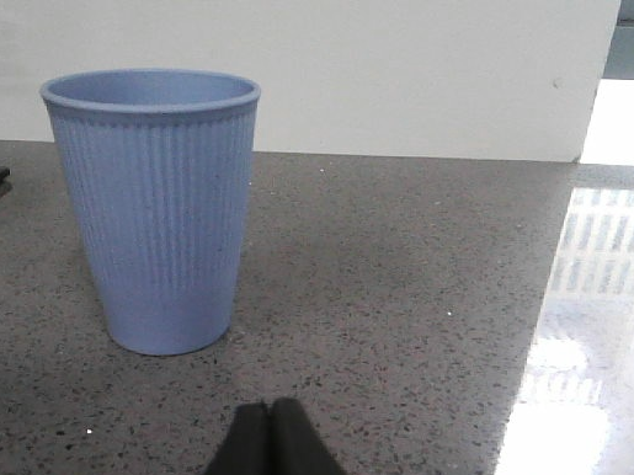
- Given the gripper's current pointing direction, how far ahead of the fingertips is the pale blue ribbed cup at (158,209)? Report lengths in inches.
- 4.6 in.
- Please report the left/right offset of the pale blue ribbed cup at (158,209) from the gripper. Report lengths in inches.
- 1.6 in to the left, roughly.
